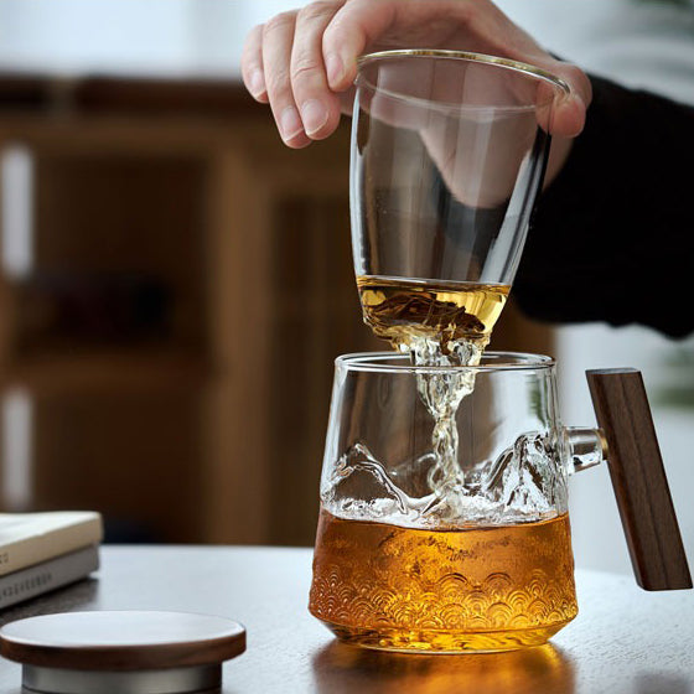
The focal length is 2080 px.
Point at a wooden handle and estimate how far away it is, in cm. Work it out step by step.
Pixel: (638, 480)
Edges: (611, 371), (668, 589)
Size in the image = √((668 - 611)² + (589 - 371)²) = 225 px
Physical size ≈ 8.0 cm
Distance from the camera = focal length × physical size / size in the image = 2080 × 8.0 / 225 = 74.0 cm
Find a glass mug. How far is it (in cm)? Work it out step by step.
Pixel: (469, 534)
Edges: (320, 531), (662, 478)
Size in the image = √((662 - 320)² + (531 - 478)²) = 346 px
Physical size ≈ 11.6 cm
Distance from the camera = focal length × physical size / size in the image = 2080 × 11.6 / 346 = 69.7 cm
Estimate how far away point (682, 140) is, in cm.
101.3
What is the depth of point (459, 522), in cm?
68.8
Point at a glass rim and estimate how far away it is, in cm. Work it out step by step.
Pixel: (409, 367)
Edges: (335, 362), (555, 362)
Size in the image = 555 - 335 = 220 px
Physical size ≈ 7.6 cm
Distance from the camera = focal length × physical size / size in the image = 2080 × 7.6 / 220 = 71.9 cm
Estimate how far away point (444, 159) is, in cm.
67.4
